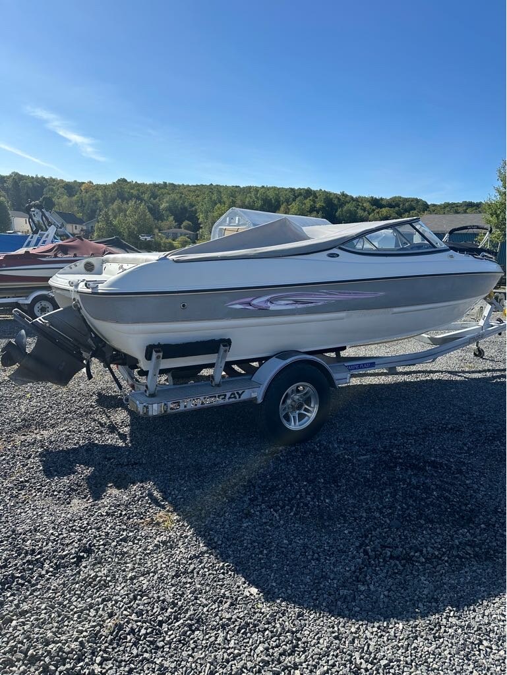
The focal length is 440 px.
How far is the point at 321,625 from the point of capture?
223 cm

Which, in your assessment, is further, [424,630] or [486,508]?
[486,508]

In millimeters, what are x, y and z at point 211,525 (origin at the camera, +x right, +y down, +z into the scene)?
(-286, 1269, 3008)

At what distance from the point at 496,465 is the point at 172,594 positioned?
9.67ft

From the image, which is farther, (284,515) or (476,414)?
(476,414)

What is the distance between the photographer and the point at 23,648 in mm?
2084

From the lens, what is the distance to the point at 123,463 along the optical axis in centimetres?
387

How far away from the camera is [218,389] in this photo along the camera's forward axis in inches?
160

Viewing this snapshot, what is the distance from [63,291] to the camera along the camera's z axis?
14.5 ft

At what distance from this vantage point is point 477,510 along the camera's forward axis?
3.21 meters

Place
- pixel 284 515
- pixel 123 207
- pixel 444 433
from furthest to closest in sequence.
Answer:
1. pixel 123 207
2. pixel 444 433
3. pixel 284 515

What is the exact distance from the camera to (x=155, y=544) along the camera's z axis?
2.82m

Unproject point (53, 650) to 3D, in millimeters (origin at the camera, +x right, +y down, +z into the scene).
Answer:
(-933, 1461, 2076)

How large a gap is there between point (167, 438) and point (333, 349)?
6.61 feet

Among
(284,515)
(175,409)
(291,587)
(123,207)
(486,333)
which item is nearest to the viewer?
(291,587)

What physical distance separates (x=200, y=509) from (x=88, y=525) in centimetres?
75

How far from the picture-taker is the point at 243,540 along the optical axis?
2.86 meters

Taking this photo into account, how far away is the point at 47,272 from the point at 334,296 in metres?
8.29

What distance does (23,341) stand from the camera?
403 cm

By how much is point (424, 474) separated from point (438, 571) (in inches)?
43.7

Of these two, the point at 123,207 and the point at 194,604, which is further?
the point at 123,207

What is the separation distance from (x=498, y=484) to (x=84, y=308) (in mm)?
3750

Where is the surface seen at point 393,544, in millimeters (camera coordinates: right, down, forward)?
(893, 1320, 2838)
